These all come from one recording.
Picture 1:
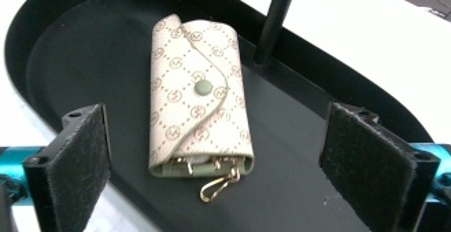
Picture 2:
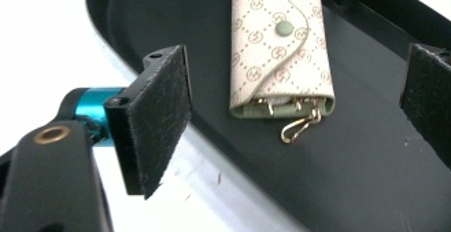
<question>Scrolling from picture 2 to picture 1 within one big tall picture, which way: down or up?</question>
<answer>up</answer>
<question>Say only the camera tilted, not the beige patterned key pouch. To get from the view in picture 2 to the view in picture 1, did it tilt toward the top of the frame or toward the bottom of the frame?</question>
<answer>toward the top of the frame</answer>
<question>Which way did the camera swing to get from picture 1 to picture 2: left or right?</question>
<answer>left</answer>
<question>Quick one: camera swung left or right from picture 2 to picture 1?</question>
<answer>right</answer>
